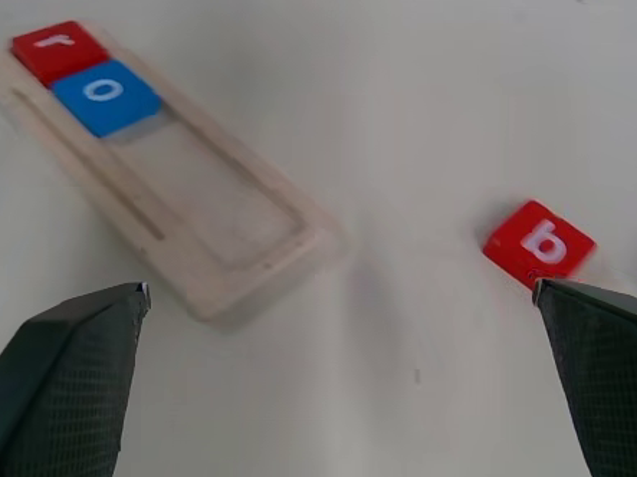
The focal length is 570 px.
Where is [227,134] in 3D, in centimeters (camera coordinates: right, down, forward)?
(-4.0, -4.6, 25.0)

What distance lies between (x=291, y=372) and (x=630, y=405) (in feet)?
0.41

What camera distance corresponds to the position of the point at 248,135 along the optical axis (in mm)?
252

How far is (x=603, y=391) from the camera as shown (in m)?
0.08

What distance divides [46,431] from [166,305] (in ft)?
0.45

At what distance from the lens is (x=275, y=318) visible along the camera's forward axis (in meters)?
0.20

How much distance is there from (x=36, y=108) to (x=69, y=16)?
0.08 m

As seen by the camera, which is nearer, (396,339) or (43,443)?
(43,443)

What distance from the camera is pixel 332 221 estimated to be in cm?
22.7

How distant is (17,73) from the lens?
27.6cm

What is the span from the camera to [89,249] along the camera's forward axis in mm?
213

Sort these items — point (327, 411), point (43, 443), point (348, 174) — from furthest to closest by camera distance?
1. point (348, 174)
2. point (327, 411)
3. point (43, 443)

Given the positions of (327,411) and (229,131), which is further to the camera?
(229,131)

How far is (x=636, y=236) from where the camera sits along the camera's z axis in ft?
0.76

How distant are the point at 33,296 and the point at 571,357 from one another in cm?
17.7

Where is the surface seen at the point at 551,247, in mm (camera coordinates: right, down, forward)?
(90, 4, 218)

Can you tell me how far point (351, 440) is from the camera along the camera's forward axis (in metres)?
0.17

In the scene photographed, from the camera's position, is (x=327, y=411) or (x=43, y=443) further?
(x=327, y=411)

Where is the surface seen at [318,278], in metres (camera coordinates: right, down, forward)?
(0.000, 0.015, 0.209)

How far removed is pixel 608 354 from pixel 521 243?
0.14m

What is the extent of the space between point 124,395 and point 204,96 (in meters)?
0.20

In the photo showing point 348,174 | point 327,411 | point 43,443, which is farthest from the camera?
point 348,174

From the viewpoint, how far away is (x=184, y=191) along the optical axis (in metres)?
0.23
